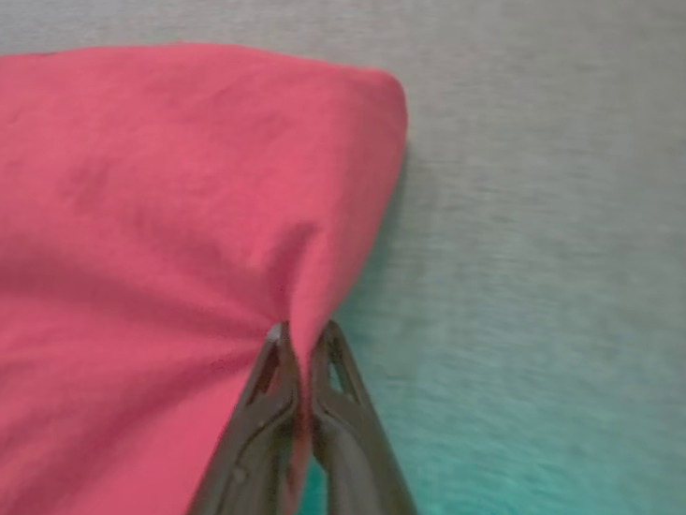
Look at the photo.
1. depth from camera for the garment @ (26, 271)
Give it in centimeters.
Around 11.5 cm.
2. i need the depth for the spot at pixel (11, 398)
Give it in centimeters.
10.0 cm from the camera.
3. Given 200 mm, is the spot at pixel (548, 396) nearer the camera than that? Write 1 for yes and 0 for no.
1
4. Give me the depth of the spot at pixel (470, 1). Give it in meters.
I'd estimate 0.181 m.
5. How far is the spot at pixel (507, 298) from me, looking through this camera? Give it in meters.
I'd estimate 0.116 m.
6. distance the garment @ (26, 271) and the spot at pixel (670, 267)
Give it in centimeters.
I'd say 16.3 cm.
